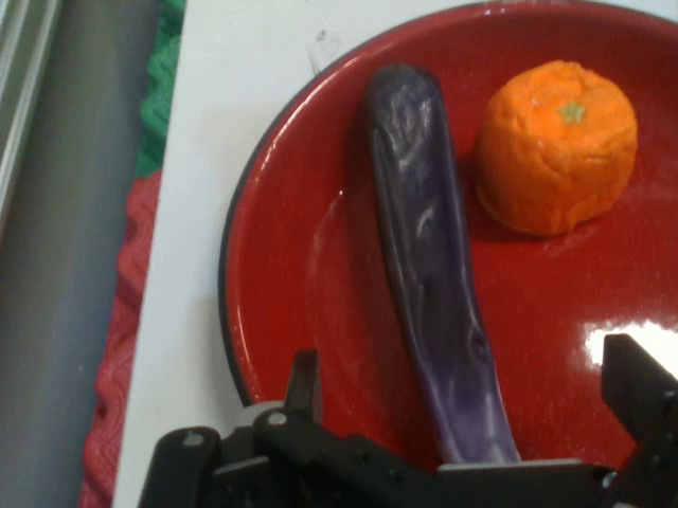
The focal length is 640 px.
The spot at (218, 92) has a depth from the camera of 32 cm.
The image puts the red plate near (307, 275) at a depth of 27 cm.
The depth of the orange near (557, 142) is 23 cm.
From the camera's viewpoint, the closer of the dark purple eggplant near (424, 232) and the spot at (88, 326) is the dark purple eggplant near (424, 232).
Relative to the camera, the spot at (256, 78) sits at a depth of 33 cm.
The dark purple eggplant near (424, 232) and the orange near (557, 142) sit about 6 cm from each other.
